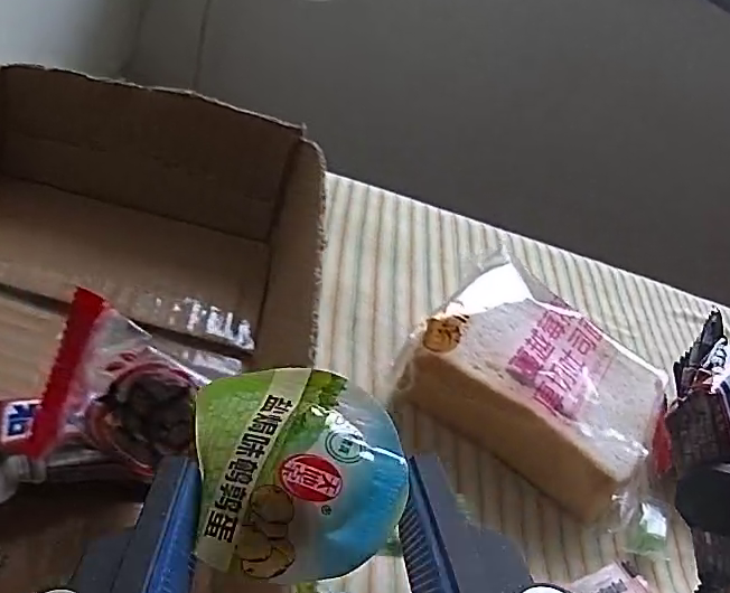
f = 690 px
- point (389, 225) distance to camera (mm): 389
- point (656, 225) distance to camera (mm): 851
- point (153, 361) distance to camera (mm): 183
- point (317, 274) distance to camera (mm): 234
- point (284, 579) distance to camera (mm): 110
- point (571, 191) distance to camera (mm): 827
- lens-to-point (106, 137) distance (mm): 308
